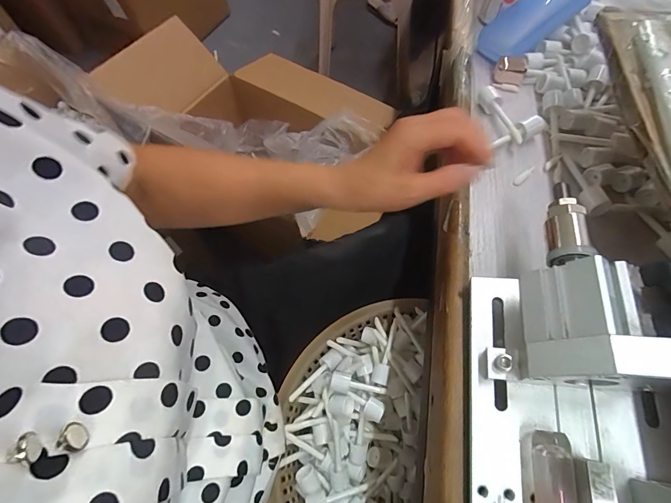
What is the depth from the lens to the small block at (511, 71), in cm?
39.3
